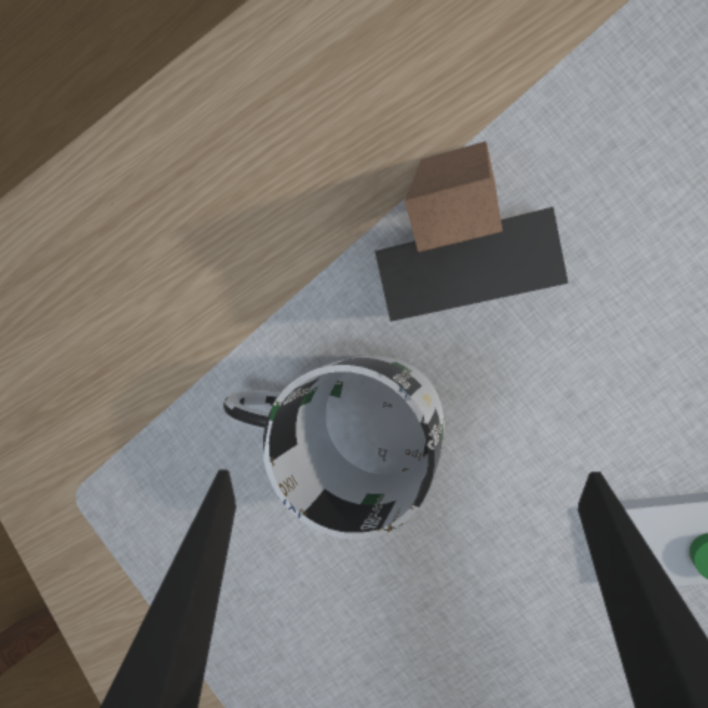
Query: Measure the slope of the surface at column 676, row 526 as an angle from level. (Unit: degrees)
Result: 0
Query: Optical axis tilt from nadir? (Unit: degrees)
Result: 17
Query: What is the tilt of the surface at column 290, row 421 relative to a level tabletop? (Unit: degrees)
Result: 88
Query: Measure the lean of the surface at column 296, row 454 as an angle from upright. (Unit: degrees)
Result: 3
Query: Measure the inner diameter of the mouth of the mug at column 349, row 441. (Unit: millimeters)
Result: 89
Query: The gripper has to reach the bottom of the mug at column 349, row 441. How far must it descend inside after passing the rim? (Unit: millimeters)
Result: 82
